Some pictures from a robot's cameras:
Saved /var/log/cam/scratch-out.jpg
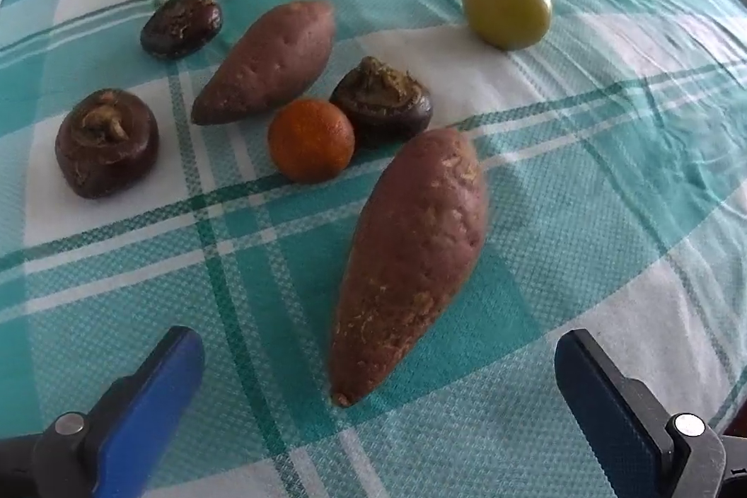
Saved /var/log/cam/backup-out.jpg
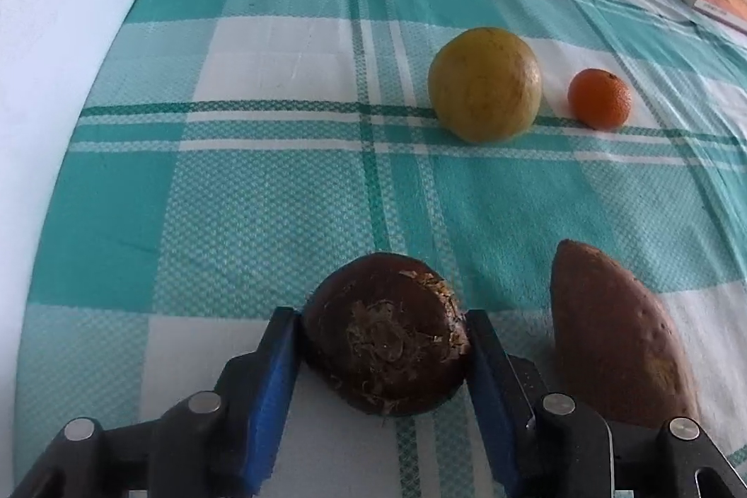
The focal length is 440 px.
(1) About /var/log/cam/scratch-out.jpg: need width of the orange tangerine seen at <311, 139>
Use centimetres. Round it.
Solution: 3 centimetres.
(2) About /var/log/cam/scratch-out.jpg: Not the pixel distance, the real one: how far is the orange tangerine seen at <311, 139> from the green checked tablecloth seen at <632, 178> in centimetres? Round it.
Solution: 16 centimetres.
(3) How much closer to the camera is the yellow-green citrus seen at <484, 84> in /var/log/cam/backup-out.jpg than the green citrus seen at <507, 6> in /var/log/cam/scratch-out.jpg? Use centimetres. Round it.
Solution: 5 centimetres.
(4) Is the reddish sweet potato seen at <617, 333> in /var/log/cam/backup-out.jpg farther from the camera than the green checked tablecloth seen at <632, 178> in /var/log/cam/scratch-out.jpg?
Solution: No.
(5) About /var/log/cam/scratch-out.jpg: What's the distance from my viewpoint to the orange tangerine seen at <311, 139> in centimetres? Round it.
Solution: 15 centimetres.
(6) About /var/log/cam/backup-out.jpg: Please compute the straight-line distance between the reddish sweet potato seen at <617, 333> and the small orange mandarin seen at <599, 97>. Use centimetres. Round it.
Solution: 13 centimetres.
